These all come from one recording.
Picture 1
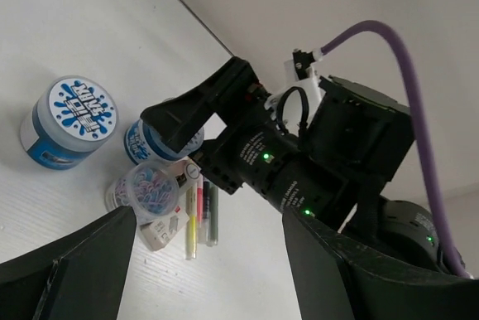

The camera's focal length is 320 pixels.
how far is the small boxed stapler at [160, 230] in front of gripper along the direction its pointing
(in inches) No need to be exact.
4
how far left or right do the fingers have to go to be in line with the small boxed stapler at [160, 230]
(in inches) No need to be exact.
2 left
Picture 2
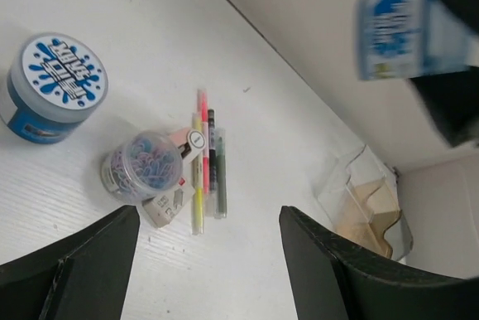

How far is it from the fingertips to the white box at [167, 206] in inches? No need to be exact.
7
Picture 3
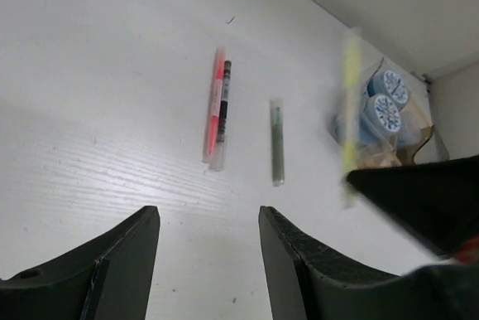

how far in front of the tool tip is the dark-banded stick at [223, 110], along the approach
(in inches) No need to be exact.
8
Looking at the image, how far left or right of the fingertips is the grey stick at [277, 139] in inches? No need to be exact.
3 right
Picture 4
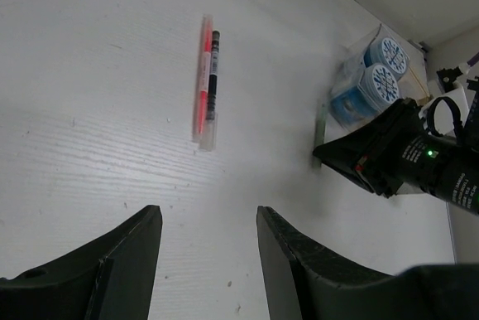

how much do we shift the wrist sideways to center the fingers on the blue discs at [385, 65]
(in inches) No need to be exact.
10 right
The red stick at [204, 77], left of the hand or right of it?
left
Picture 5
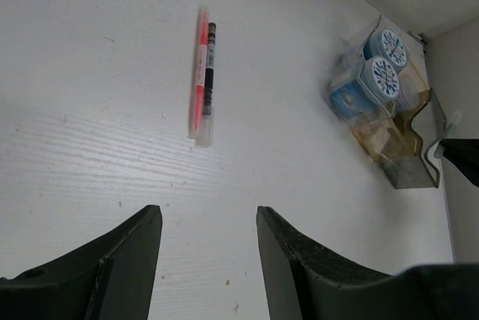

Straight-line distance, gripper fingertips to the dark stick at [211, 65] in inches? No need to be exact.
9
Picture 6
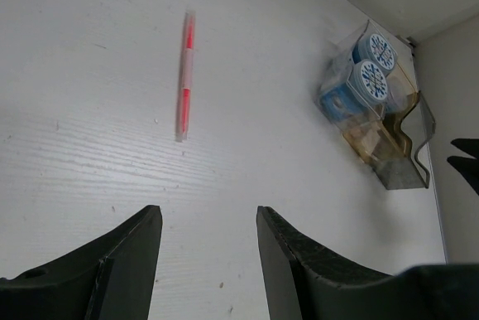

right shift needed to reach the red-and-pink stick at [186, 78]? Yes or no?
no
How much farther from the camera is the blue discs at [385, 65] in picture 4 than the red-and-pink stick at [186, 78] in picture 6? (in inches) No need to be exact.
5
